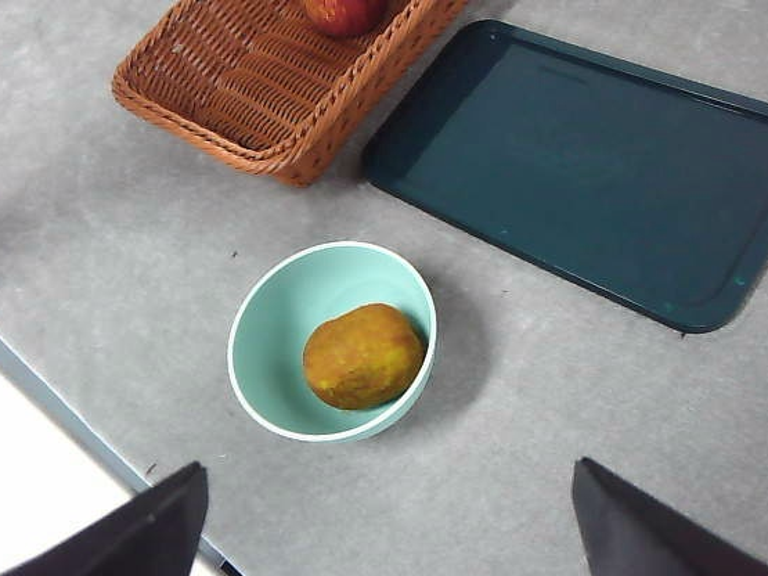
To reach the bowl @ (334, 277), the hand has to go left.
According to the wrist camera, the dark tray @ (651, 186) sits relative to the claw's center line at 15 mm up.
The lateral shift required before the jaws line up with the dark tray is 162 mm right.
The along-axis distance from the fingertips to the bowl @ (334, 277) works out to 267 mm.
